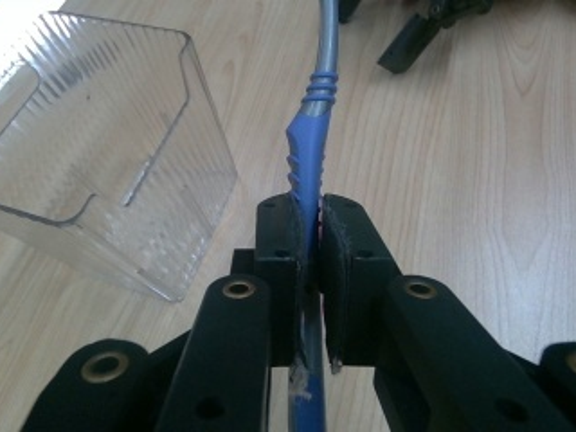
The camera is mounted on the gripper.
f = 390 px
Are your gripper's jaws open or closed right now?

Closed around an object

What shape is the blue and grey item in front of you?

Long and thin

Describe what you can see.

A black gripper holds a slim blue and grey object, possibly a toothbrush, above a light wood-grain surface, with a clear plastic container on the left and part of a black object at the top.

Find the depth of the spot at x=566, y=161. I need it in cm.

23.8 cm

